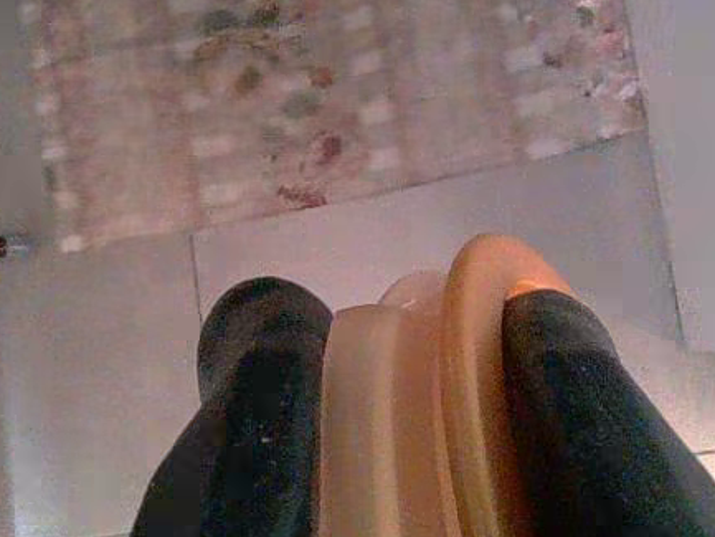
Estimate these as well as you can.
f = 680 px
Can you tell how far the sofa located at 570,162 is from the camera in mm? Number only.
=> no sofa visible
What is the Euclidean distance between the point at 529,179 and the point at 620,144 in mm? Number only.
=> 100
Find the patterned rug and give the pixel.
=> 311,40
